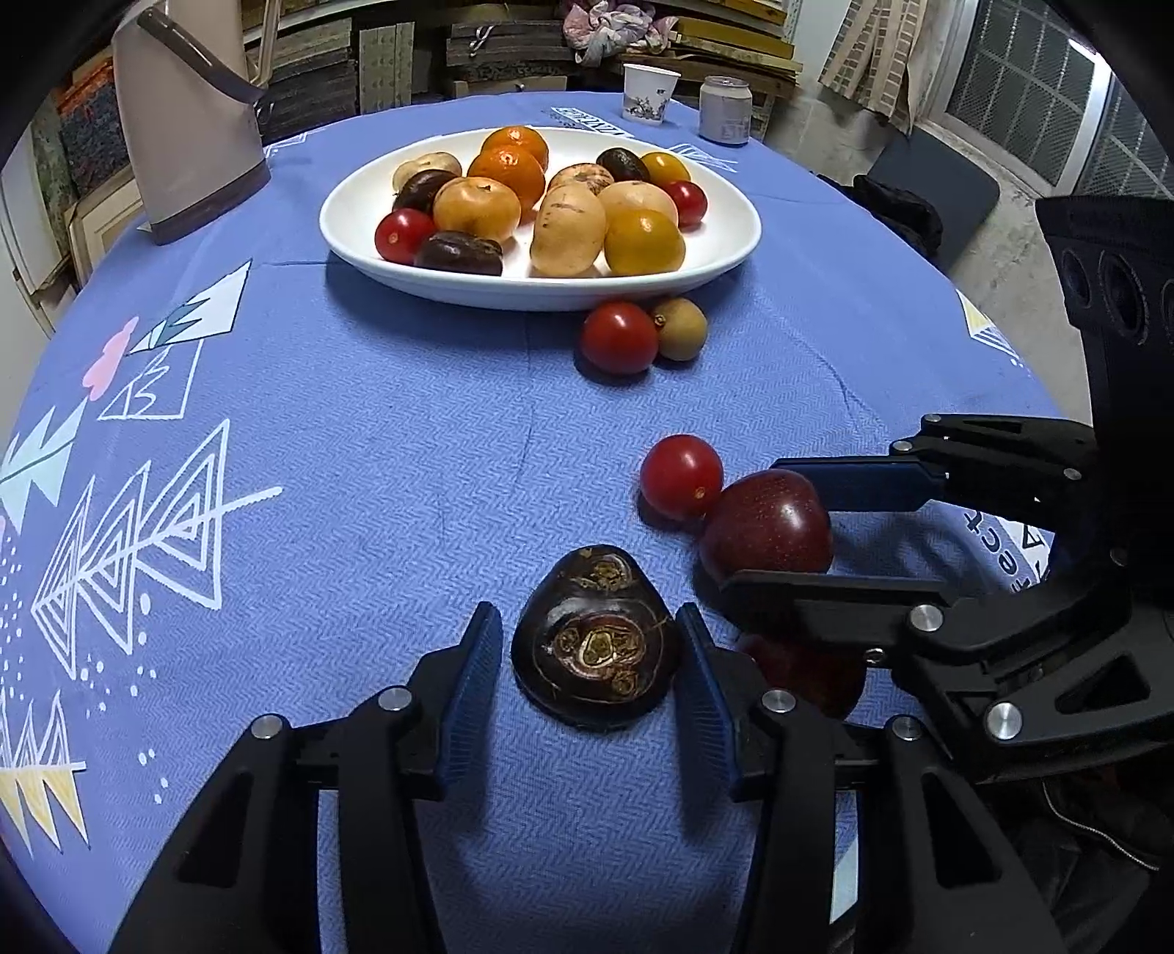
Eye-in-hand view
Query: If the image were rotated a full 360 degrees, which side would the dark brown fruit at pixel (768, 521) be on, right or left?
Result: right
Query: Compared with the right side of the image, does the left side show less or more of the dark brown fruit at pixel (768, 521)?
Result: less
